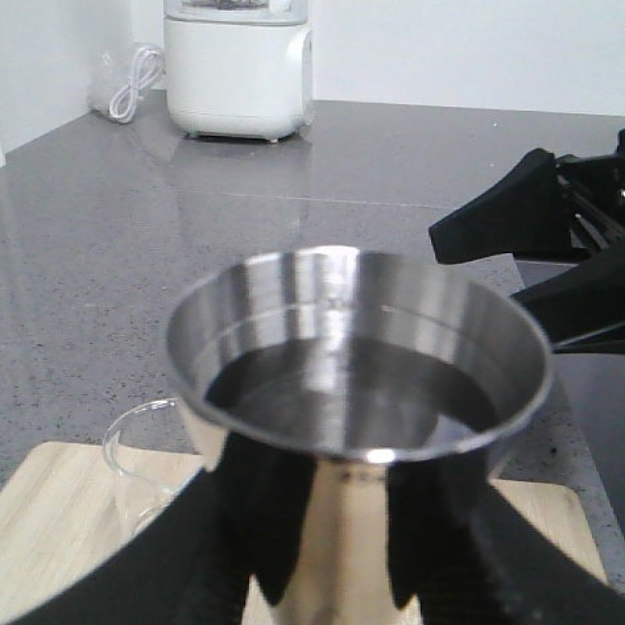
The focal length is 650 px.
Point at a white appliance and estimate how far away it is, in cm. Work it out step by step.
Position in the image: (238, 53)
Opposite edges: (166, 70), (310, 70)
Apparent span = 310 - 166 = 144 px
Physical span ≈ 18.9 cm
Distance from the camera = focal length * physical span / apparent span = 650 * 18.9 / 144 = 85.3 cm
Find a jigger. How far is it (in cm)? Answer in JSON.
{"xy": [357, 385], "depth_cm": 11.5}
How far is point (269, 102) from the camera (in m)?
0.858
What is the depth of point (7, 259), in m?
0.543
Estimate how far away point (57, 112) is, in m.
0.898
